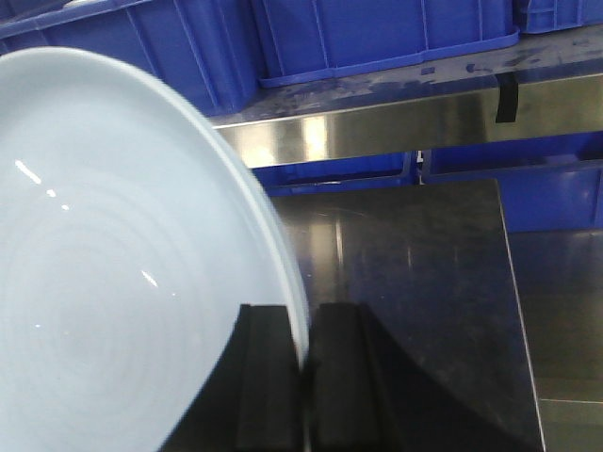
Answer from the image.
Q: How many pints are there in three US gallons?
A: Three US gallons are 24 US pints.
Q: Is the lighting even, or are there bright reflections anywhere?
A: There are bright reflections, including small glints on the white round object and a glare on the metal rail.
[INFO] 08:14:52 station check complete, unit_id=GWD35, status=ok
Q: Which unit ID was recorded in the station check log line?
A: The unit ID recorded is GWD35.
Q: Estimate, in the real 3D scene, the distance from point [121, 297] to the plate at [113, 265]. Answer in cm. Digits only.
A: 1.1
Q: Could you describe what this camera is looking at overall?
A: A smooth, white, round dish-like object fills much of the left side, with dark gripper-like parts at the bottom of the view. Behind it are a dark panel, a shiny metal rail and several blue plastic bins or containers.
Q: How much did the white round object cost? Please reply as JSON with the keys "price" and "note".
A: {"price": null, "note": "The photo can't show what the white round object cost, so I can't tell."}
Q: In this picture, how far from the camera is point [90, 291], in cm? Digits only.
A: 16.0
